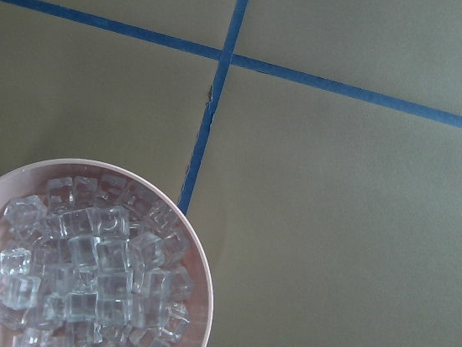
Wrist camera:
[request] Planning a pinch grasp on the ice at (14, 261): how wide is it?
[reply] That'd be about 2.3cm.
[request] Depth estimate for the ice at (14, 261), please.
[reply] That's 31.4cm.
